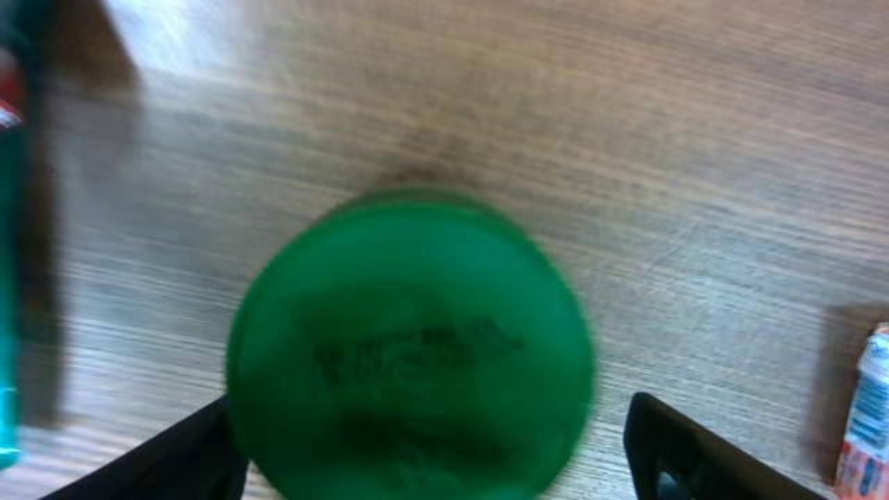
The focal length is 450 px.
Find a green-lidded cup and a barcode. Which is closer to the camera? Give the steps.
Green-lidded cup: at (409, 365), depth ≈ 7.4 cm
Barcode: at (871, 396), depth ≈ 16.8 cm
Compare the depths: 7.4 < 16.8
Closer to the camera: green-lidded cup
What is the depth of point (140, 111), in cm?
14.8
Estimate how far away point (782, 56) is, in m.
0.15
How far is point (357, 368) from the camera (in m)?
0.07
